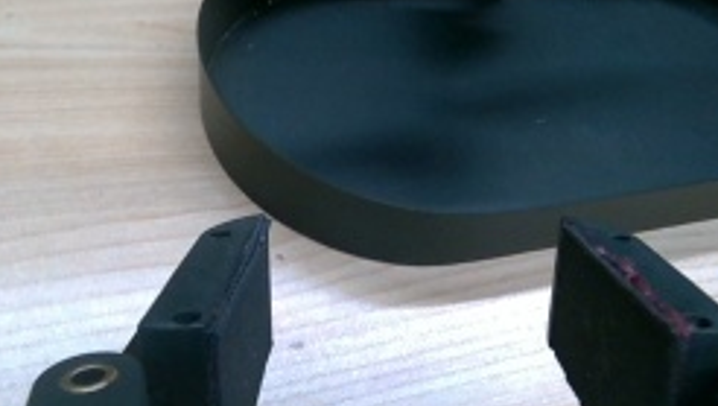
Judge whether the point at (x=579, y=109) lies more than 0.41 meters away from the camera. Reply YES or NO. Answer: NO
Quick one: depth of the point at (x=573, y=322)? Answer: As far as I can tell, the point at (x=573, y=322) is 0.095 meters from the camera.
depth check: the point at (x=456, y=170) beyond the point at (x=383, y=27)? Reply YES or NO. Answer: NO
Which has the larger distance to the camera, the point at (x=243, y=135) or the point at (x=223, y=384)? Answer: Out of the point at (x=243, y=135) and the point at (x=223, y=384), the one further from the camera is the point at (x=243, y=135).
